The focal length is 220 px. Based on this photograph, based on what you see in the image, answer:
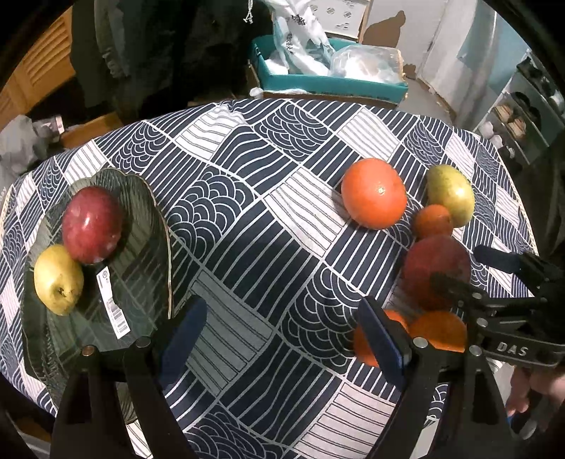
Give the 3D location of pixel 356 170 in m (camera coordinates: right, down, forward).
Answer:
(0.064, -0.057, 0.169)

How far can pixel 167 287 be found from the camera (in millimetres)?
120

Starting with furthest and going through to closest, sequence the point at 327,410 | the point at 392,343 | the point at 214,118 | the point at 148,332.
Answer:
the point at 214,118
the point at 148,332
the point at 327,410
the point at 392,343

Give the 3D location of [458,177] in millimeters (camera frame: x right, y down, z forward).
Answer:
(205, -70, 181)

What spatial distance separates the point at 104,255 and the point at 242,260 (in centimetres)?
13.7

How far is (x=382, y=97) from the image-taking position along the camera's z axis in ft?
1.272

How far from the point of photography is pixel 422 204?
0.755 feet

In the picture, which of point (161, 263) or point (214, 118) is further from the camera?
point (214, 118)

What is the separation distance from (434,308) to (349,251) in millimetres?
98

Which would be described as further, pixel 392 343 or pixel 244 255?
pixel 244 255

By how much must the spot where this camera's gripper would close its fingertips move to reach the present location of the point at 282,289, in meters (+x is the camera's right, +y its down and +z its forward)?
(0.002, 0.004, 0.030)

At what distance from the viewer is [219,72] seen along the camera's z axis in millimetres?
448

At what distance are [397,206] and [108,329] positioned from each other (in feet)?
0.951

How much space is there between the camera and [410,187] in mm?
236

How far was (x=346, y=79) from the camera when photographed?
33.7 centimetres

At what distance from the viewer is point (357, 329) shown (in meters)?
0.145

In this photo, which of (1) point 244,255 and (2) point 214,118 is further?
(2) point 214,118

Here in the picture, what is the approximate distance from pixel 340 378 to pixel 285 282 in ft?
0.296

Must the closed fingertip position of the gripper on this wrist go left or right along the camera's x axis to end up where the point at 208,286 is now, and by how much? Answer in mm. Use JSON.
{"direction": "left", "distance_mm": 53}

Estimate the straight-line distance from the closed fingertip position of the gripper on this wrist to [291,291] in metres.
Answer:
0.034

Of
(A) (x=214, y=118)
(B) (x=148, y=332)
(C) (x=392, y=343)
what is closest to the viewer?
(C) (x=392, y=343)

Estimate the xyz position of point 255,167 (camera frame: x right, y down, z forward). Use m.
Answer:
(-0.023, -0.063, 0.187)

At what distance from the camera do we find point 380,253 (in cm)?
19.7

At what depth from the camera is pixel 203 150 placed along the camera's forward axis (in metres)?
0.204

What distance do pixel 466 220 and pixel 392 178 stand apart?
125mm

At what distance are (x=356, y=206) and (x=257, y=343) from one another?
0.427 ft

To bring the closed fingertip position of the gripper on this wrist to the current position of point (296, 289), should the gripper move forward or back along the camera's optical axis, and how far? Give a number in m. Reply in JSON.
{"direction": "forward", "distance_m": 0.034}
